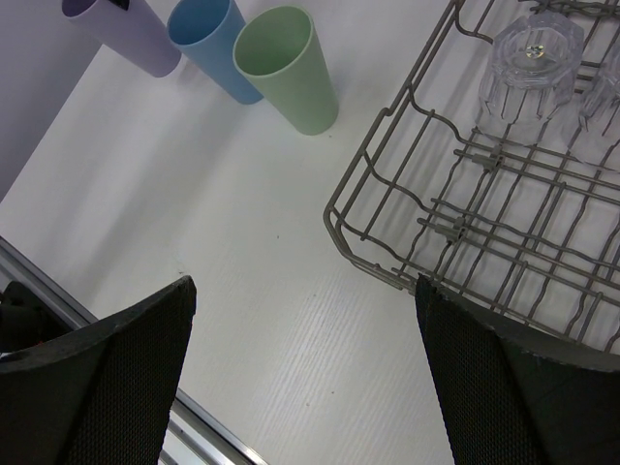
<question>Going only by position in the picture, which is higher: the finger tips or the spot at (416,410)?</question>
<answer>the finger tips</answer>
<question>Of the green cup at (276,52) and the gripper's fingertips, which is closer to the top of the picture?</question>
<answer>the green cup at (276,52)</answer>
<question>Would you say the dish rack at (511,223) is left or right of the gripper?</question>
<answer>right</answer>
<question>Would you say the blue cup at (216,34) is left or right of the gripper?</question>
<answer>left</answer>
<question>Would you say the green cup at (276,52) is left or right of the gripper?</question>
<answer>left</answer>
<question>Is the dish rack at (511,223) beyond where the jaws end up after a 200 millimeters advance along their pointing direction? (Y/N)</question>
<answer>N</answer>
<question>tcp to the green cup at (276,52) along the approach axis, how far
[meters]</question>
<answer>roughly 0.34 meters</answer>
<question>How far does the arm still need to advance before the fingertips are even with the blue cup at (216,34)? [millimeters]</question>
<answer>roughly 342 millimeters</answer>
